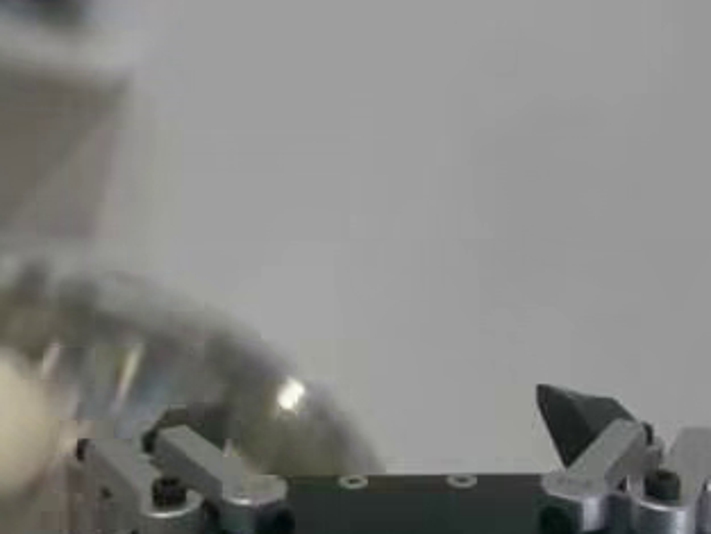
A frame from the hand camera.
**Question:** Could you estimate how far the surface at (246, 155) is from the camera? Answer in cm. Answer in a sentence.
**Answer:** In camera coordinates, the surface at (246, 155) has a depth of 78.6 centimetres.

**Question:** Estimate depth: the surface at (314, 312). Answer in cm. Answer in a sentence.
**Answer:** From where the picture was taken, the surface at (314, 312) is about 70.8 centimetres away.

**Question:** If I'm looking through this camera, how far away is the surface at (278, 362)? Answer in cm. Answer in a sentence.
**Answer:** The distance from the camera to the surface at (278, 362) is 41.5 centimetres.

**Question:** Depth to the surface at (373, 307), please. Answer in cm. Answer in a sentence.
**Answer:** The surface at (373, 307) appears at a camera distance of 66.7 centimetres.

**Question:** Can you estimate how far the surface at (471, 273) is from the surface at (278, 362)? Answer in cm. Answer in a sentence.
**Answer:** The 3D distance between the surface at (278, 362) and the surface at (471, 273) comes to 24.2 centimetres.

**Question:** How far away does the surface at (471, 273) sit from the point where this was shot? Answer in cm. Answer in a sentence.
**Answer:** Relative to the camera, the surface at (471, 273) sits at a depth of 60.9 centimetres.

